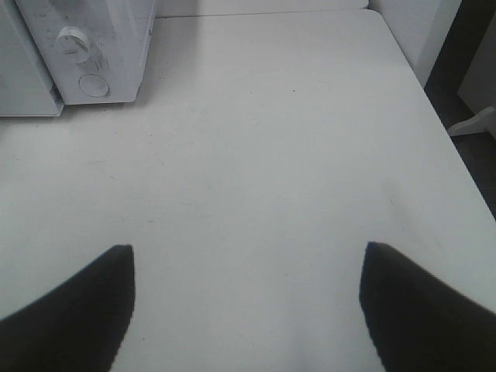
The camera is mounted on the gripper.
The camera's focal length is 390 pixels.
Q1. Can the hand, opened 20 mm, get around the round button at (94, 85)? Return a boolean.
A1. false

Q2. In this picture, how far from the camera is the round button at (94, 85) in mm?
A2. 491 mm

